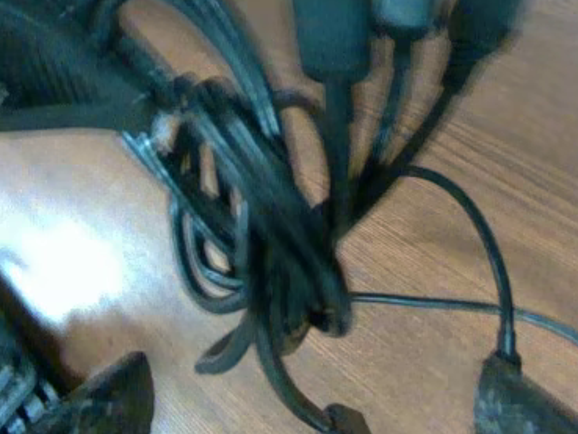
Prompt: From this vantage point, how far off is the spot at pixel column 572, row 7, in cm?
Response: 40.6

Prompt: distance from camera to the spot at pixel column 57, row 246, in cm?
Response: 51.2

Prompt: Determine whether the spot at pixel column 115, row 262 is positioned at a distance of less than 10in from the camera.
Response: No.

